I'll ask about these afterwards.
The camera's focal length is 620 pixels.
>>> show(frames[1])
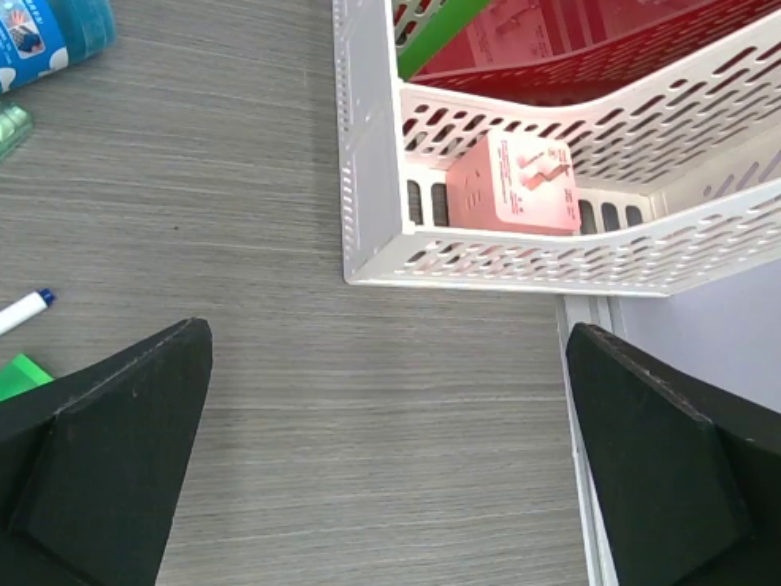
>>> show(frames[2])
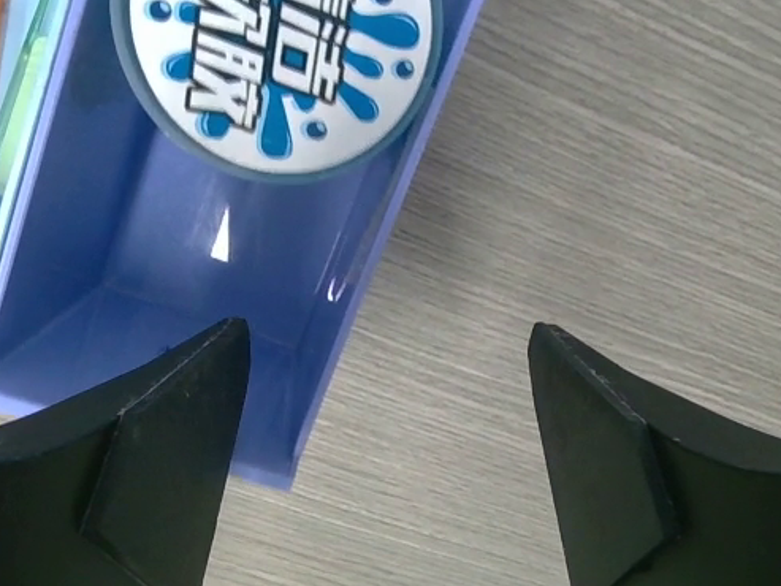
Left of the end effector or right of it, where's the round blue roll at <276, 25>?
The answer is left.

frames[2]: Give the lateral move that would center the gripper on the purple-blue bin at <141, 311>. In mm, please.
77 millimeters to the left or so.

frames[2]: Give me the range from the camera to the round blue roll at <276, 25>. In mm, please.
115 millimeters.

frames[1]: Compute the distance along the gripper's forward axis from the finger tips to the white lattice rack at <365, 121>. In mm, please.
Looks like 208 millimeters.

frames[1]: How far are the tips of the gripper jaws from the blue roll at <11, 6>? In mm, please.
The blue roll at <11, 6> is 259 millimeters away.

